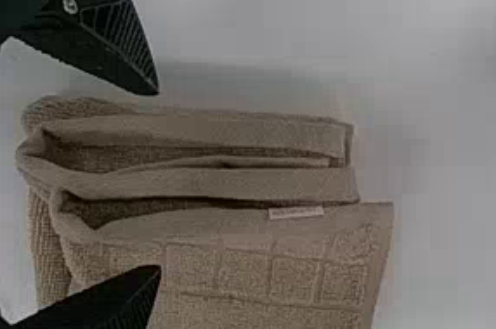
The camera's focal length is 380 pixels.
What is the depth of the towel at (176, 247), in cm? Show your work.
True size ≈ 20.1 cm
Opposite edges: (32, 236), (384, 265)
Apparent size = sqrt((384 - 32)^2 + (265 - 236)^2) = 353 px
Depth = focal length * true size / apparent size = 380 * 20.1 / 353 = 21.6 cm
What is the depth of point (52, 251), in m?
0.21
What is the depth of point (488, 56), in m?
0.24
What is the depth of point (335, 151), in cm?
21.1
